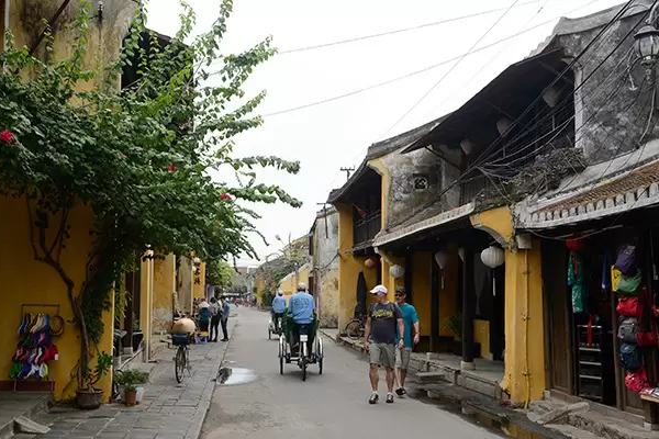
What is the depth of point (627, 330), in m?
8.04
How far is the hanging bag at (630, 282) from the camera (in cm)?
795.7
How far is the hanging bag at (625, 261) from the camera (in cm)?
796.9
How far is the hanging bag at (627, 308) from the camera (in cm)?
800.8
